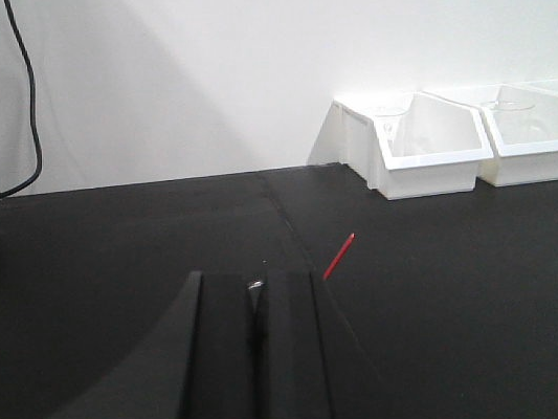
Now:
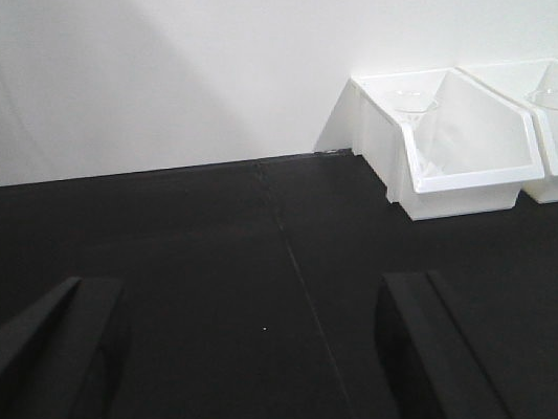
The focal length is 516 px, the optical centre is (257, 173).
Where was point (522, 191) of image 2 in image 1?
[479, 176]
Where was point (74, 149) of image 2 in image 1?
[105, 160]
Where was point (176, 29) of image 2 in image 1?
[191, 60]
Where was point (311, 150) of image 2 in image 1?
[304, 163]
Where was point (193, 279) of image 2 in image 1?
[205, 238]
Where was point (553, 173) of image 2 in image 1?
[500, 154]
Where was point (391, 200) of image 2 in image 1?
[370, 187]
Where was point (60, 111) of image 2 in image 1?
[95, 127]
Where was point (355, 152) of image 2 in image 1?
[341, 162]
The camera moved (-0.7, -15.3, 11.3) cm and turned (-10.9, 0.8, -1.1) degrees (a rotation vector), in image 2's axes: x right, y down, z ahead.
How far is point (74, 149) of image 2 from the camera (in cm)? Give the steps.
Same point in image 1: (105, 160)
Lens distortion: small
Without the rotation = (105, 160) rotated by (10.9, -0.8, 1.1) degrees = (95, 57)
Disparity in y = 57 - 149 = -92 px
Pixels from centre = 57 - 173 = -116 px
Depth = (focal length × move down - pixels from centre × move ahead) / disparity = (516 × (-15.3) - (-116) × 11.3) / (-92) = (-7894.8 - (-1310.8)) / (-92) = -6584 / (-92) = 71.6 cm
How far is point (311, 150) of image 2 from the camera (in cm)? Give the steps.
Same point in image 1: (304, 163)
Lens distortion: small
Without the rotation = (304, 163) rotated by (10.9, -0.8, 1.1) degrees = (299, 64)
Disparity in y = 64 - 150 = -86 px
Pixels from centre = 64 - 173 = -109 px
Depth = (focal length × move down - pixels from centre × move ahead) / disparity = (516 × (-15.3) - (-109) × 11.3) / (-86) = (-7894.8 - (-1231.7)) / (-86) = -6663.1 / (-86) = 77.5 cm
